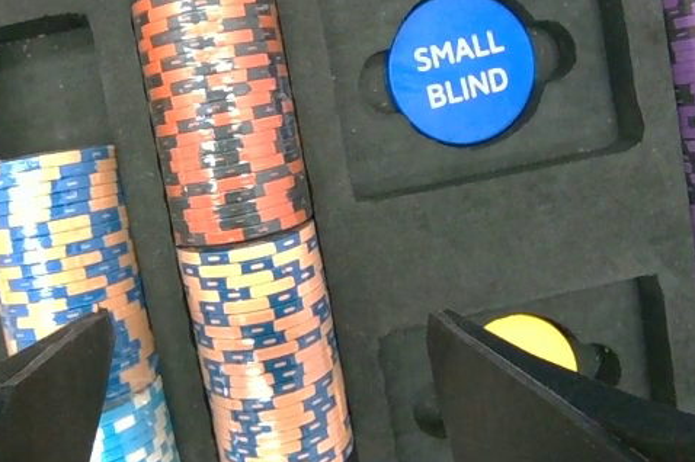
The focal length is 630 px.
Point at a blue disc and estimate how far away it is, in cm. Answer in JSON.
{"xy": [460, 70], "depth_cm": 20.1}
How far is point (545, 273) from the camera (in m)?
0.190
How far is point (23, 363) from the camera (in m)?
0.104
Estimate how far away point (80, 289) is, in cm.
16.2
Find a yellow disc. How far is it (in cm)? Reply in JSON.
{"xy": [524, 329], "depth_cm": 20.8}
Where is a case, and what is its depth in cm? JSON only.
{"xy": [532, 223], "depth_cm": 18.9}
